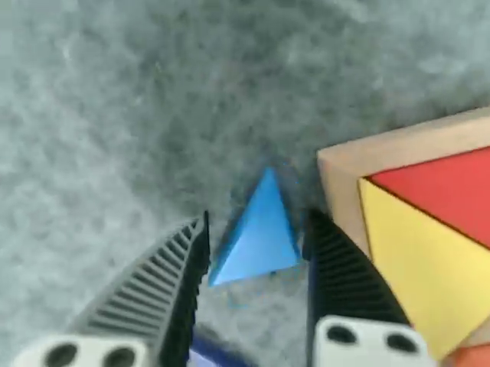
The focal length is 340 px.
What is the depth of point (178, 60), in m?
0.099
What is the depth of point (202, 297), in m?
0.126
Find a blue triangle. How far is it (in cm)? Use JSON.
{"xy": [259, 243], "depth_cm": 11.5}
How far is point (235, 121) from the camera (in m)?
0.104
